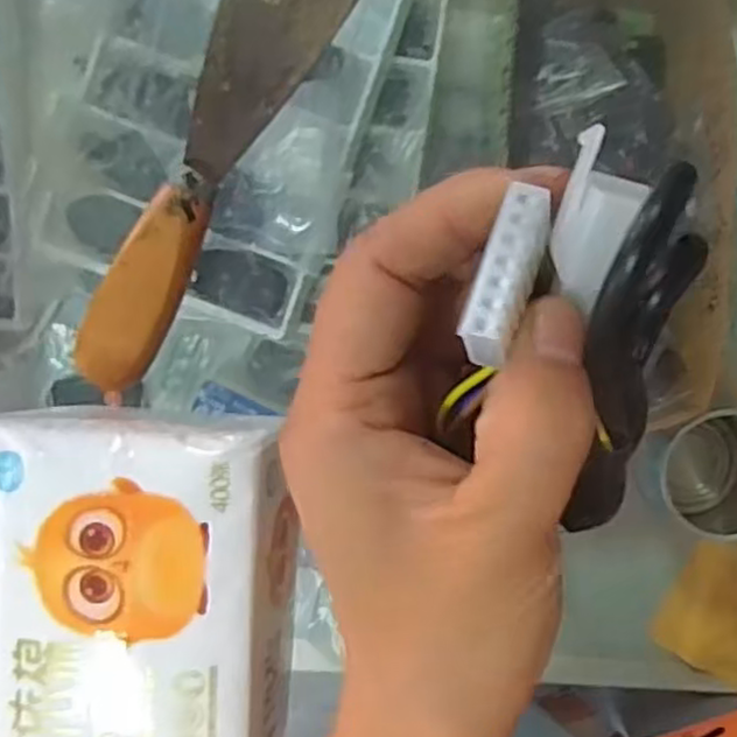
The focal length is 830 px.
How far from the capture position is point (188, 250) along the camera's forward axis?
30.8 cm

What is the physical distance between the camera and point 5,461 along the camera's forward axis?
9.95 inches

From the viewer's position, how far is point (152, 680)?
246mm

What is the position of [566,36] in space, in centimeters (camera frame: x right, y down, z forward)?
(12.9, -21.0, 54.1)

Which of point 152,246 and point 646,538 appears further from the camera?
point 646,538

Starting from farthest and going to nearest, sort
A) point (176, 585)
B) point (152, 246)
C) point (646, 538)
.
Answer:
point (646, 538) → point (152, 246) → point (176, 585)

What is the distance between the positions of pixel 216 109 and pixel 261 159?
23.4 centimetres

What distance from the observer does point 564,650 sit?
0.59m

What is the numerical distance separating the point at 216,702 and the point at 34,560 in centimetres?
6.7

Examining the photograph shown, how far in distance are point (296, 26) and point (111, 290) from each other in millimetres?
114

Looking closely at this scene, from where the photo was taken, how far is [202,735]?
24.6 centimetres

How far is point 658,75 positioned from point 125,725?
52.6 centimetres

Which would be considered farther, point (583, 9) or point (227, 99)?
point (583, 9)

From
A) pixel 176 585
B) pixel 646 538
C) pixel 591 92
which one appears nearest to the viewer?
pixel 176 585

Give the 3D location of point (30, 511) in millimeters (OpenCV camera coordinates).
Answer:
(-98, 43, 252)

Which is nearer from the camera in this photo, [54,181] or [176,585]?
[176,585]

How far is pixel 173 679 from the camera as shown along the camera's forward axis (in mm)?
245

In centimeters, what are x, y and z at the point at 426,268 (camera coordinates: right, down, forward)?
(1.2, -1.9, 15.9)

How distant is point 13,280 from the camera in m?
0.62

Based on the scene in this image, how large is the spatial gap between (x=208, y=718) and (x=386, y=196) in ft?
1.34

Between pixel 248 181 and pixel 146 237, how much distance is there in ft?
0.83

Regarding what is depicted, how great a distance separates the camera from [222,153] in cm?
31.5

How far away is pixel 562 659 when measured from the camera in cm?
59.0
